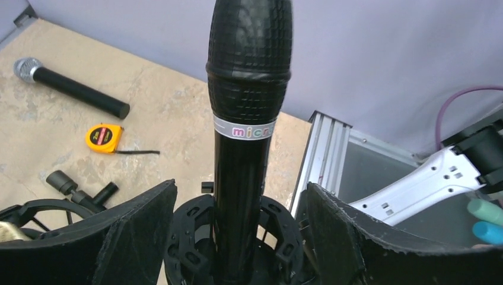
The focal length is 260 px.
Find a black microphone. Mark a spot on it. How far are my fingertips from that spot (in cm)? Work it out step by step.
Where the fingertips would meet: pixel (241, 186), depth ≈ 14.8 cm
Black microphone: pixel (30, 70), depth ≈ 50.0 cm
Forward = object depth − fingertip depth = 50.0 − 14.8 = 35.2 cm
Right of the fingertips ≈ -43.8 cm
Down from the fingertips ≈ -17.0 cm
Straight-line distance = √(forward² + right² + down²) = √(35.2² + (-43.8)² + (-17.0)²) = 58.7 cm
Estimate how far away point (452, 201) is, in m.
0.584
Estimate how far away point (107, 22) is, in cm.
58.0
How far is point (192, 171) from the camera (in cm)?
51.4
